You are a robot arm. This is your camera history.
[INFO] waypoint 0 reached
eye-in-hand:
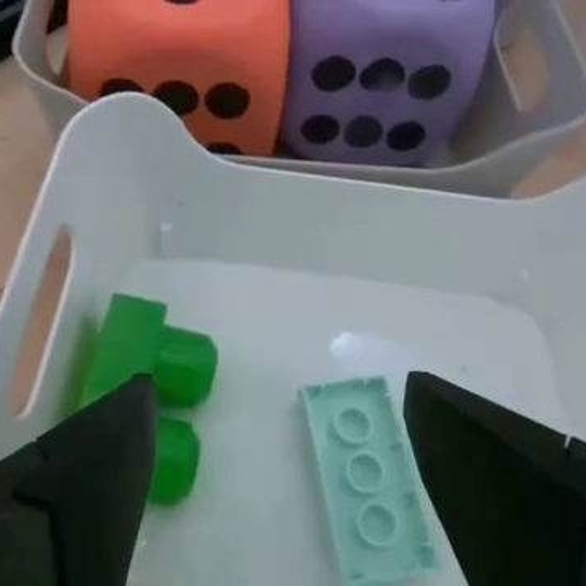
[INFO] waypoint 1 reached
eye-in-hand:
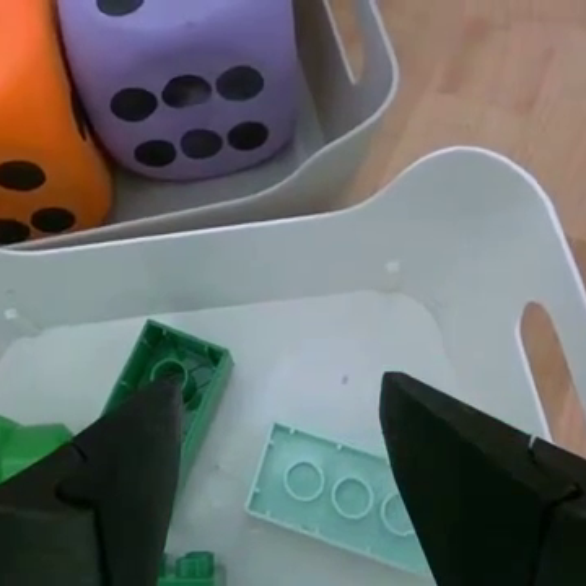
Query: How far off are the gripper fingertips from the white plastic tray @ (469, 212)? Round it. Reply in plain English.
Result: The gap from the gripper tips to the white plastic tray @ (469, 212) is around 8 centimetres.
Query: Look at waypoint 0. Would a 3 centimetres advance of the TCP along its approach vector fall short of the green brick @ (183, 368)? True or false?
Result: true
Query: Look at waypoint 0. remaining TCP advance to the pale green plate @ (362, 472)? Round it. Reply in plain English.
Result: The remaining forward travel before the fingers are even with the pale green plate @ (362, 472) is 6 centimetres.
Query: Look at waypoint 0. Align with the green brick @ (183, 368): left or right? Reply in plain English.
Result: The green brick @ (183, 368) lies to the gripper's left.
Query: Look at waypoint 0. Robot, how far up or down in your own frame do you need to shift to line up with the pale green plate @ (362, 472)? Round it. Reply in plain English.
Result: In gripper coordinates, the vertical delta from the gripper's pointing axis to the pale green plate @ (362, 472) is 6 centimetres down.
